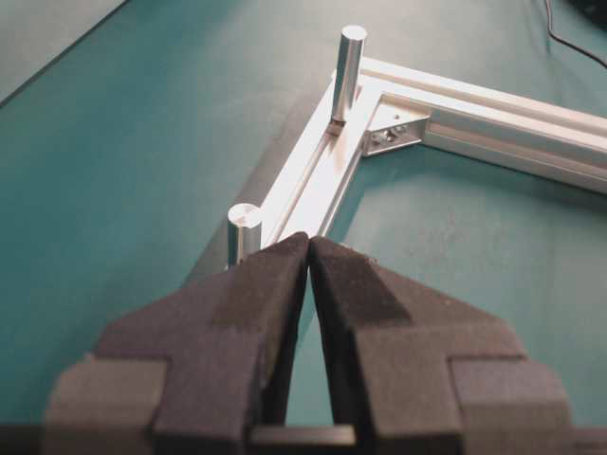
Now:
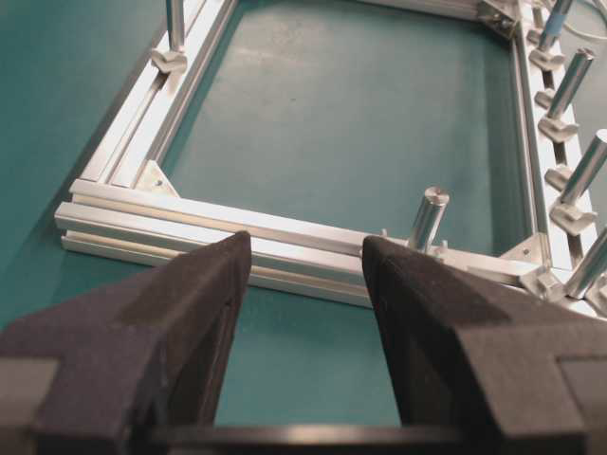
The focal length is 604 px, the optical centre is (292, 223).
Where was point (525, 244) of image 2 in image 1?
out of view
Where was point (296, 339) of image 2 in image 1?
out of view
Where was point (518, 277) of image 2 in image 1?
out of view
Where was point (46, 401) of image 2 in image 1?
on the gripper
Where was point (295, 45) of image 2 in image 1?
[447, 267]
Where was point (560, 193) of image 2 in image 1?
out of view
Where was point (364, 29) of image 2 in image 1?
[563, 240]
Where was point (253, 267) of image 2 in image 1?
out of view
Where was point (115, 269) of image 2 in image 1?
out of view
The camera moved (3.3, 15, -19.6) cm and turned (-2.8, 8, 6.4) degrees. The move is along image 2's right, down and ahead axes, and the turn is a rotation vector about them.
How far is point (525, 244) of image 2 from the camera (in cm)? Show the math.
Same point in image 1: out of view, so can't triangulate
Estimated depth ≈ 35.5 cm
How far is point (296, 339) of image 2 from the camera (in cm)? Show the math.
Same point in image 1: out of view, so can't triangulate
Estimated depth ≈ 32.4 cm
